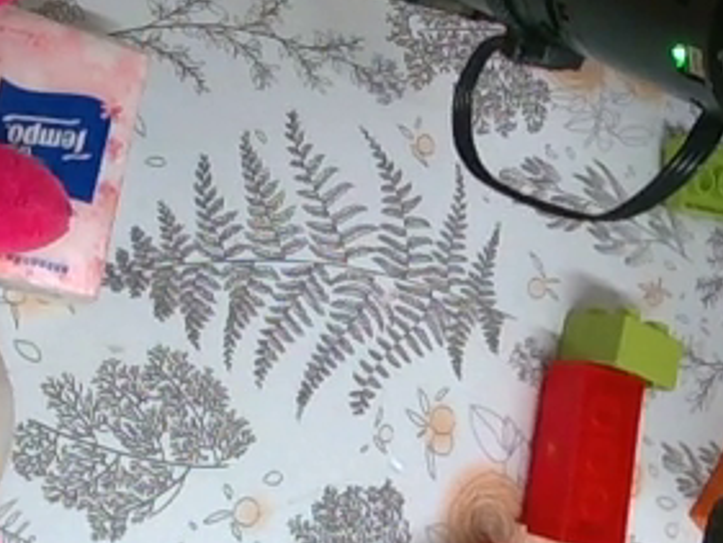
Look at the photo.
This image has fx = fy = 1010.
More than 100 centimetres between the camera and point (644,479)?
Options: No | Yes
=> No
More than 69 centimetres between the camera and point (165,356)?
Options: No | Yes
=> No
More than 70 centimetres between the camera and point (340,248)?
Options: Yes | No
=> No
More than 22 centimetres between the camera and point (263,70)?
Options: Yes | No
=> Yes
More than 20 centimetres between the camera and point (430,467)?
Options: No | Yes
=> Yes
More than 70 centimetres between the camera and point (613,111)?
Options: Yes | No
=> No
